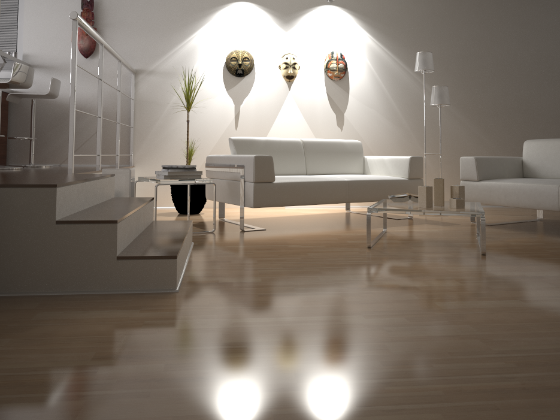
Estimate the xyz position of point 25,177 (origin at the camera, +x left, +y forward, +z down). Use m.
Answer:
(1.38, 2.85, -0.18)

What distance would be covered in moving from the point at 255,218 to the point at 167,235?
2.02 metres

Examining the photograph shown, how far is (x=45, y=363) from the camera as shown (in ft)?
5.04

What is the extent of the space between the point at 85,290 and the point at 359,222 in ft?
9.22

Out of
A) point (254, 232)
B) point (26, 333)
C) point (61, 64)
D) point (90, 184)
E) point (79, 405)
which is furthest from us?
point (61, 64)

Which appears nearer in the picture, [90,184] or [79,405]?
[79,405]

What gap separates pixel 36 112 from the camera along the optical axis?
5.47 m

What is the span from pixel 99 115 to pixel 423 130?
142 inches

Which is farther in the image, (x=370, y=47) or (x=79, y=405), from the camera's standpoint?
(x=370, y=47)

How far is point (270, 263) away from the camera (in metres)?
2.88

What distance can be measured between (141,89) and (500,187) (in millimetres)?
3706

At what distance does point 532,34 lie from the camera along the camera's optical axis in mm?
5974

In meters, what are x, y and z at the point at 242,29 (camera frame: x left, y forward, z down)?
(0.41, 5.60, -2.00)

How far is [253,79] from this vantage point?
5.68m

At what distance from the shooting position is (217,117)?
18.6 feet

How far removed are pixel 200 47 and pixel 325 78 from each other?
4.72ft

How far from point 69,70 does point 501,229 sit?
4498 mm

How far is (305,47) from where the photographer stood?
18.7ft

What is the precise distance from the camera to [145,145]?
18.5 ft

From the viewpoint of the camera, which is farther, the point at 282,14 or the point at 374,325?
the point at 282,14

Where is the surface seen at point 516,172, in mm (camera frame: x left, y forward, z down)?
(-2093, 4641, -335)

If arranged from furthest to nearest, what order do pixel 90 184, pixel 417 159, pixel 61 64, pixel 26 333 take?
pixel 61 64 → pixel 417 159 → pixel 90 184 → pixel 26 333

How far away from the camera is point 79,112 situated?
5.52 meters
